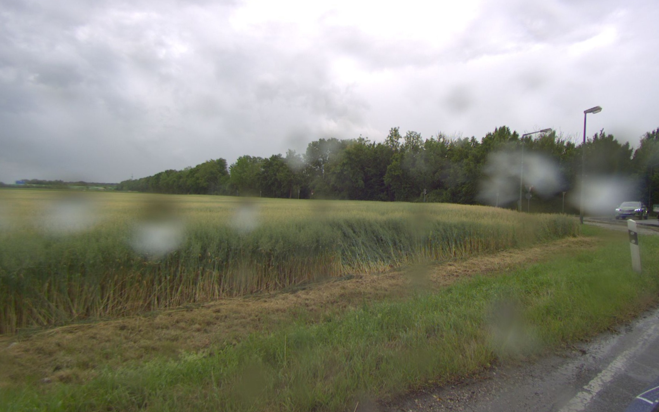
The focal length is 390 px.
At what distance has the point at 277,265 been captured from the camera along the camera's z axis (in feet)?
22.8

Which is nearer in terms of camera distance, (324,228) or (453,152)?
(324,228)

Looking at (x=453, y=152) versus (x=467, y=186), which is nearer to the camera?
(x=467, y=186)

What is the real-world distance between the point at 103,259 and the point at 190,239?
1288 mm

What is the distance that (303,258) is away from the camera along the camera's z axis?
24.6 ft

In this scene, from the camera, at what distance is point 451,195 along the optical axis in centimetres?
6122

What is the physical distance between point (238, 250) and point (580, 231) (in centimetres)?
1526

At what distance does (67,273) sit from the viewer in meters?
5.48

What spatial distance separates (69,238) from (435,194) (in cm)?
6116

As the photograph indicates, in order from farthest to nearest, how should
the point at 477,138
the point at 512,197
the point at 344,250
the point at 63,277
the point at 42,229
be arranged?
the point at 477,138
the point at 512,197
the point at 344,250
the point at 42,229
the point at 63,277

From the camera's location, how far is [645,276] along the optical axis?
6.41 meters

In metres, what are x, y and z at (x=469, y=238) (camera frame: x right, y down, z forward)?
(4.07, 0.90, 11.08)

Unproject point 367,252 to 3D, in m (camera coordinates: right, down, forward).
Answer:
(0.93, 1.11, 9.45)

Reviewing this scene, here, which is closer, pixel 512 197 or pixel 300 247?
pixel 300 247

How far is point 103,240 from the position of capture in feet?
19.4

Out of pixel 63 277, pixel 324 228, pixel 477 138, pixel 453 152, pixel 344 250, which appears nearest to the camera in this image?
pixel 63 277

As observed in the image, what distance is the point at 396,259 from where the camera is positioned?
9423mm

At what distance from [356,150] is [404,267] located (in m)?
71.7

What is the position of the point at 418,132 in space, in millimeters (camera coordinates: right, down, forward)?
(17102, -13462, 73034)

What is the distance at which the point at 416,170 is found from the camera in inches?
2535

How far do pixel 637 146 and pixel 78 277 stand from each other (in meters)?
60.0

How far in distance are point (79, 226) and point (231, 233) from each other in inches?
104

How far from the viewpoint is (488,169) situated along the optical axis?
177 ft
